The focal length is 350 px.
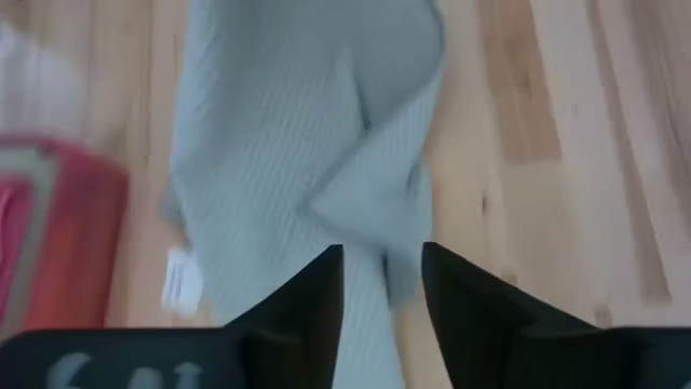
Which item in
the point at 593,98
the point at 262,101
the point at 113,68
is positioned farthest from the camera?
the point at 113,68

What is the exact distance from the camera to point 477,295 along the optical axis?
0.229 feet

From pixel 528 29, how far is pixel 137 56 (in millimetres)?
347

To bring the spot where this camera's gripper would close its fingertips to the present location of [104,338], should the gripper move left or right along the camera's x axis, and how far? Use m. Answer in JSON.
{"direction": "left", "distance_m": 0.035}

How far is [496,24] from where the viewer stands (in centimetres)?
26.5

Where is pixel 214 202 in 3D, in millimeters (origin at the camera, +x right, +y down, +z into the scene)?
(-112, 4, 291)

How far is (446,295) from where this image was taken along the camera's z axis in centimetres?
8.4

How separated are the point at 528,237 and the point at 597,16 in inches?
6.64

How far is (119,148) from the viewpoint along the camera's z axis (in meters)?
0.322

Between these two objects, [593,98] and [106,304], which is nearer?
[593,98]

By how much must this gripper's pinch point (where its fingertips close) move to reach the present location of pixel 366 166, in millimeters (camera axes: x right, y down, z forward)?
(3, -42, 146)

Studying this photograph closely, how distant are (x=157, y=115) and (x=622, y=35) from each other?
0.379 m

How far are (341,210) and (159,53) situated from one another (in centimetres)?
23.9

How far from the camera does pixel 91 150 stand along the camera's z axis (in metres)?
0.328

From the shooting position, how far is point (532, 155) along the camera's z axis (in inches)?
9.67

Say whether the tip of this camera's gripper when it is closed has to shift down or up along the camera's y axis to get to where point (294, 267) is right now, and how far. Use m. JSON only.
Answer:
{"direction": "down", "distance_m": 0.034}

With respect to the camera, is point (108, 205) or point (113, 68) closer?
point (108, 205)

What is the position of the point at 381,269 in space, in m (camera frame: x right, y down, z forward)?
(0.024, 0.052, 0.255)

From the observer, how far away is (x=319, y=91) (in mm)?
287

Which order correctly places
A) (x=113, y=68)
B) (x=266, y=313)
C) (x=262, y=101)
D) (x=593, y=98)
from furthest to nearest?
(x=113, y=68) → (x=262, y=101) → (x=593, y=98) → (x=266, y=313)

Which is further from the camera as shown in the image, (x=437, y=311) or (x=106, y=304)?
(x=106, y=304)

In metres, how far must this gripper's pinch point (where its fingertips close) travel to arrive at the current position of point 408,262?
0.148

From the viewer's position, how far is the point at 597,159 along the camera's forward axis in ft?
0.775

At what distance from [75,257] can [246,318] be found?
0.285 meters

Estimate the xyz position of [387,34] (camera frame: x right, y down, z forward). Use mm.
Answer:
(31, -133, 283)

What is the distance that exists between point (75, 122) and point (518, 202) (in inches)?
15.96

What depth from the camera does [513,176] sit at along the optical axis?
246 millimetres
